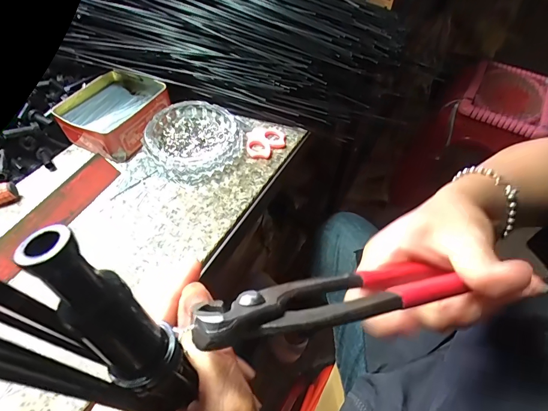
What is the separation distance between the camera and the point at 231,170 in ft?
1.419

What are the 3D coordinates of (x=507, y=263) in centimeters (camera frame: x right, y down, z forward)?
(10.2, 2.6, 14.7)

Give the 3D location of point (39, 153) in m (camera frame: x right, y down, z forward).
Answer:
(-0.305, -0.068, 0.435)

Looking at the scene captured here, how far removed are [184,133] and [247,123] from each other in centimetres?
9.5

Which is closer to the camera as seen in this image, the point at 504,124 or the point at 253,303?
the point at 253,303

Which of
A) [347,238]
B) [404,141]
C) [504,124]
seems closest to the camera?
[347,238]

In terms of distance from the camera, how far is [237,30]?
46.4cm

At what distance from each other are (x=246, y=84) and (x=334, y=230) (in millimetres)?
273

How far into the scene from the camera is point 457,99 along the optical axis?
951 mm

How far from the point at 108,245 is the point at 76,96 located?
0.749 feet

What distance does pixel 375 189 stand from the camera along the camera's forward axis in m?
1.342

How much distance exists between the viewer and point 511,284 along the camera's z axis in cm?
14.4

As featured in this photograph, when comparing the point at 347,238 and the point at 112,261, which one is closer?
the point at 112,261

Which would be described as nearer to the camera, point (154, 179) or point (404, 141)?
point (154, 179)

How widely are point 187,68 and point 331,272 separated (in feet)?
1.229

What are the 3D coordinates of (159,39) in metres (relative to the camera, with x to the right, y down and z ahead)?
(-0.158, -0.229, 0.461)

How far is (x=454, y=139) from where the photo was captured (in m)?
1.066

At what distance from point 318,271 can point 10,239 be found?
443mm

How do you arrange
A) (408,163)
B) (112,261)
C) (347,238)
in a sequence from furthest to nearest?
(408,163) > (347,238) > (112,261)

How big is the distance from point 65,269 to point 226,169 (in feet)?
1.161

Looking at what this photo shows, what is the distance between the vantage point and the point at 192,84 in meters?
0.471

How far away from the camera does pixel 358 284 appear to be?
0.177m

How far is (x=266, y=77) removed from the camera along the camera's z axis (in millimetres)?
462
